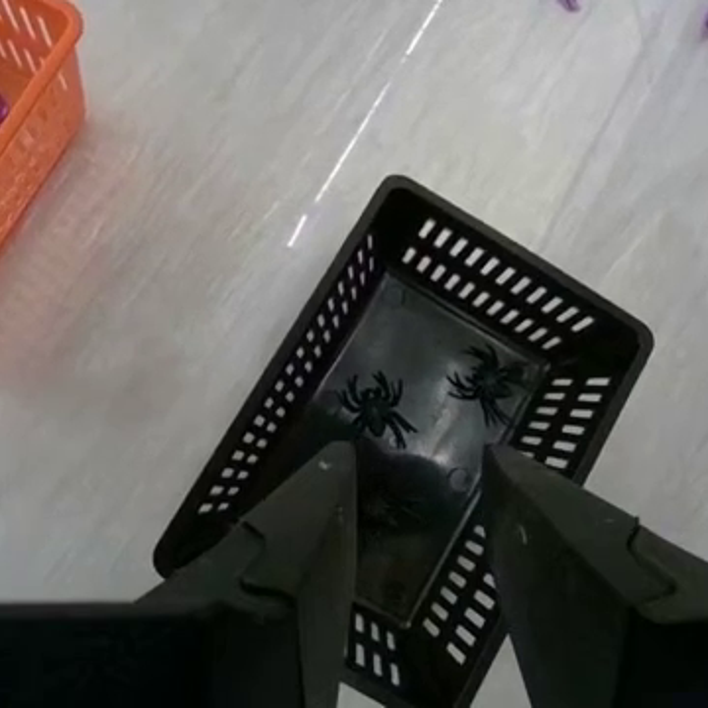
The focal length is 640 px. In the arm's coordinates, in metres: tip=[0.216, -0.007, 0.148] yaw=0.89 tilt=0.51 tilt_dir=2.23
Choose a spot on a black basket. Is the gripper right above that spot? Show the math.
Black basket: pixel (439, 297)
Spot straight below the gripper: (341, 463)
Offset right in the picture ≈ 0.039 m
Offset up in the picture ≈ 0.069 m
Picture right, in the arm's axes = (cos(yaw), sin(yaw)) = (cos(0.89), sin(0.89)) = (0.629, 0.777)
Picture up, in the arm's axes = (-sin(yaw), cos(yaw)) = (-0.777, 0.629)
Move = offset right * picture right + offset up * picture up = 0.039 * (0.629, 0.777) + 0.069 * (-0.777, 0.629) = (-0.029, 0.074) m
Goal = tip + move = (0.216, -0.007) + (-0.029, 0.074) = (0.187, 0.067) m
Distance to move = sqrt((-0.029)^2 + 0.074^2) = 0.079 m
Lined up (within 0.02 m)? 0.079 >= 0.02, so no
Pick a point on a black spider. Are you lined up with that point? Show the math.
Black spider: pixel (372, 402)
Spot straight below the gripper: (341, 463)
Offset right in the picture ≈ 0.012 m
Offset up in the picture ≈ 0.025 m
Picture right, in the arm's axes = (cos(yaw), sin(yaw)) = (cos(0.89), sin(0.89)) = (0.629, 0.777)
Picture up, in the arm's axes = (-sin(yaw), cos(yaw)) = (-0.777, 0.629)
Move = offset right * picture right + offset up * picture up = 0.012 * (0.629, 0.777) + 0.025 * (-0.777, 0.629) = (-0.012, 0.025) m
Goal = tip + move = (0.216, -0.007) + (-0.012, 0.025) = (0.204, 0.018) m
Distance to move = sqrt((-0.012)^2 + 0.025^2) = 0.028 m
Lined up (within 0.02 m)? 0.028 >= 0.02, so no
